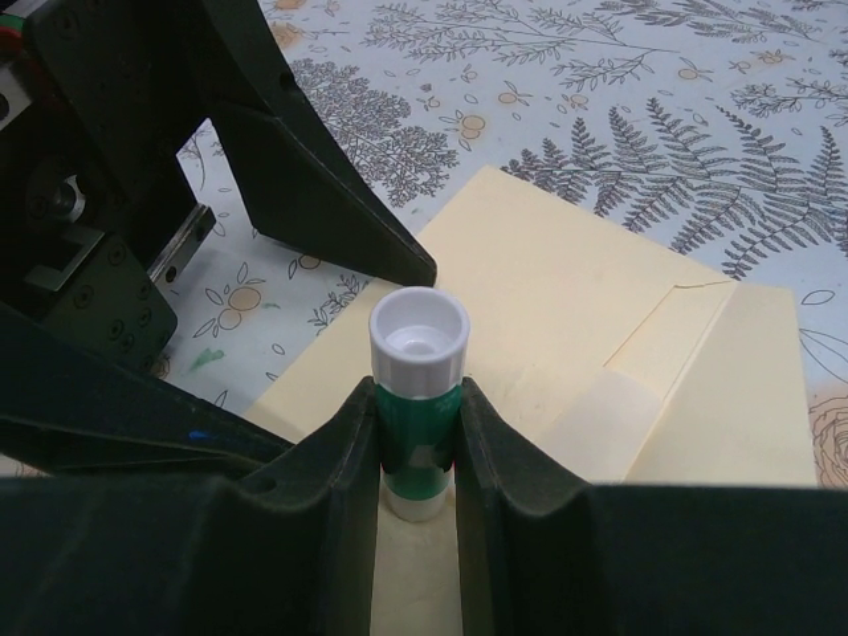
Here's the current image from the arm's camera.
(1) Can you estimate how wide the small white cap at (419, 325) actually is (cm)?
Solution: about 1.8 cm
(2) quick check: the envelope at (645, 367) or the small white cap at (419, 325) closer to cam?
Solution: the small white cap
